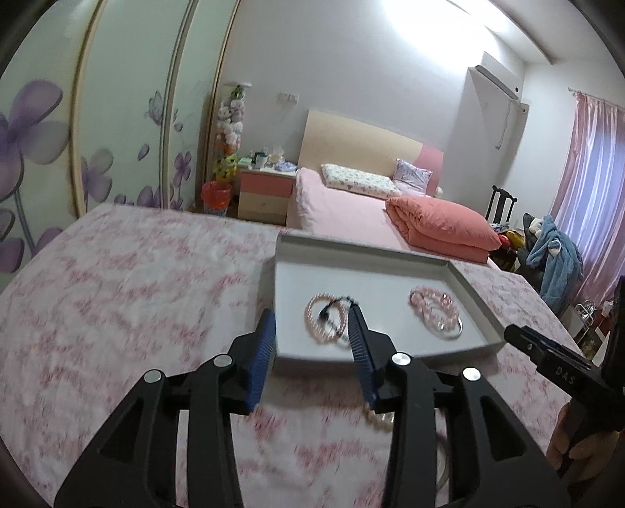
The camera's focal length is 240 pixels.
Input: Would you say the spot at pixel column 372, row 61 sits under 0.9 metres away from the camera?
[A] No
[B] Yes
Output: [A] No
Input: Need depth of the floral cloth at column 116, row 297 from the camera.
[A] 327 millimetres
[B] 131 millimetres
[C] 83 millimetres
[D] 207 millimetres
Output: [D] 207 millimetres
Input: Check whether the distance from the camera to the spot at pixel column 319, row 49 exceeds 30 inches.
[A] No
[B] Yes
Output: [B] Yes
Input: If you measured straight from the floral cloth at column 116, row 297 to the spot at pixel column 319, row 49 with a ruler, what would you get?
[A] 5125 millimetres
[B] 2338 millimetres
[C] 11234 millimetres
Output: [B] 2338 millimetres
